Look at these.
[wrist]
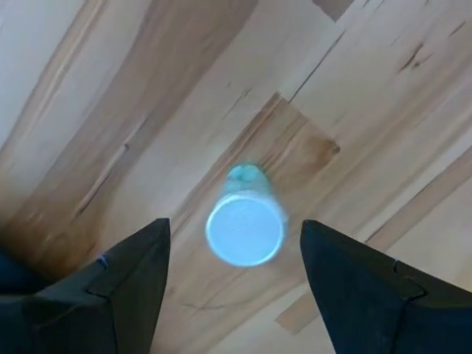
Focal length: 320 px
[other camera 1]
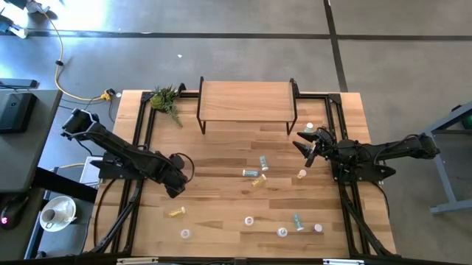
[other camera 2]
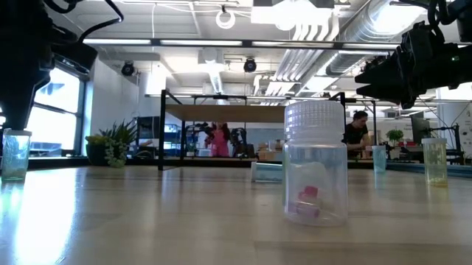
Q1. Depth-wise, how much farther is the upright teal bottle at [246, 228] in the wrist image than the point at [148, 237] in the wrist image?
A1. Estimated 0.025 m.

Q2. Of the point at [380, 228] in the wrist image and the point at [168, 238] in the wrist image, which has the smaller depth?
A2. The point at [168, 238] in the wrist image, by the look of it.

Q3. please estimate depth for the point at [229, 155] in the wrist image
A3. Close to 0.169 m.

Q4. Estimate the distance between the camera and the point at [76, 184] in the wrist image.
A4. Estimated at 0.177 m.

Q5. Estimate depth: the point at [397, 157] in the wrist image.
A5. Around 0.166 m.

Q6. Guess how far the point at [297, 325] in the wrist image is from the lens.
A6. Its depth is about 0.197 m.

